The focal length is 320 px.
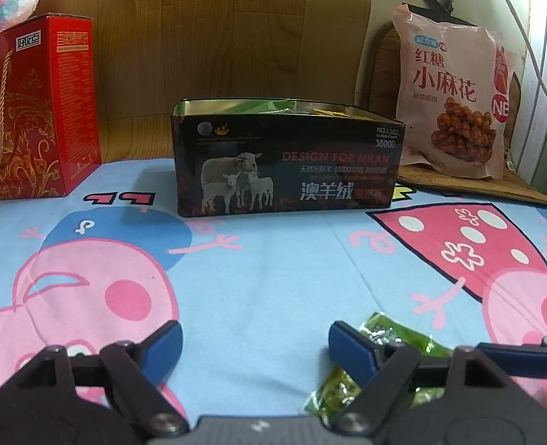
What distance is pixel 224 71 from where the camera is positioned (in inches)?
15.08

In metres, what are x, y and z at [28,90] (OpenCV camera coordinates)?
(-0.240, -0.140, 0.227)

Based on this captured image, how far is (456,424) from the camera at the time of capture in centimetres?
4.9

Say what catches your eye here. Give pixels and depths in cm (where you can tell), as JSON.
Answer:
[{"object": "red gift box", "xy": [17, 109], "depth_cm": 23.4}, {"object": "large pink snack bag", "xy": [452, 97], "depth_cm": 36.3}, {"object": "packet", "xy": [384, 340]}]

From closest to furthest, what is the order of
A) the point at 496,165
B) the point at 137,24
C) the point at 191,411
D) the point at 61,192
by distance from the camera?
the point at 191,411
the point at 61,192
the point at 137,24
the point at 496,165

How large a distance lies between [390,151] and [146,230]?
22.2 cm

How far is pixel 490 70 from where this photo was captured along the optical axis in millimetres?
350

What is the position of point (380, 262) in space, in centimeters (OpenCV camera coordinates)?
(7.8, 2.8, 22.3)

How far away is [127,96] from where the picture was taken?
37.1 cm

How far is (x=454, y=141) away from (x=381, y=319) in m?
0.334

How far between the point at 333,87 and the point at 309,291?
344 mm

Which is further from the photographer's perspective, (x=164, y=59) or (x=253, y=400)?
(x=164, y=59)

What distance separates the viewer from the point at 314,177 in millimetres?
267

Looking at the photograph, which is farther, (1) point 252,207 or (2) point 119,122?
(2) point 119,122

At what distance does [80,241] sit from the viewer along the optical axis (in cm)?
21.6

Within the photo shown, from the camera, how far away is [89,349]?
0.137 m

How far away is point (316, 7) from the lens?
34.5 centimetres

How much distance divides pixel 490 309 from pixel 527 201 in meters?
0.326
